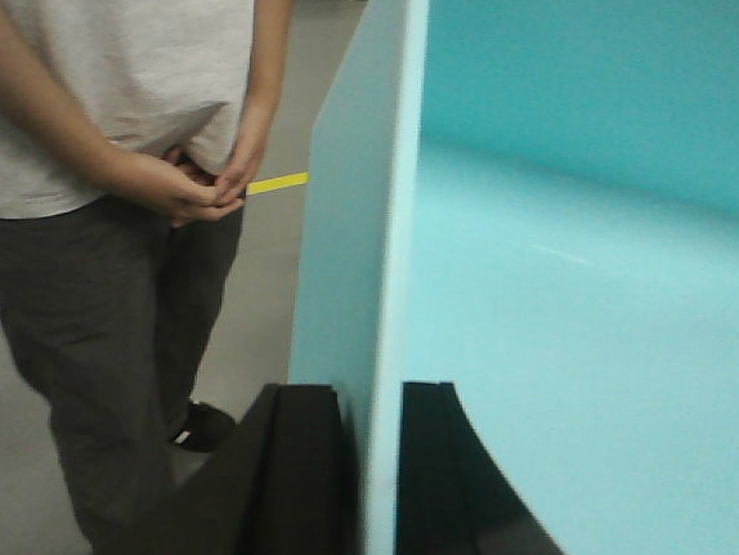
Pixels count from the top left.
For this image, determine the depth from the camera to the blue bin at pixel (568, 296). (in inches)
9.7 in
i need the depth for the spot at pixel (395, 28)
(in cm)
13.2 cm
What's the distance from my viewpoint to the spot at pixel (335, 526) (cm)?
8.6 cm
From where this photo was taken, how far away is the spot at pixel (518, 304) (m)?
0.240 m
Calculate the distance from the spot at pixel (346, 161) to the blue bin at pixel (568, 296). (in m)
0.114 m
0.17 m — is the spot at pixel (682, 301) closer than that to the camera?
no
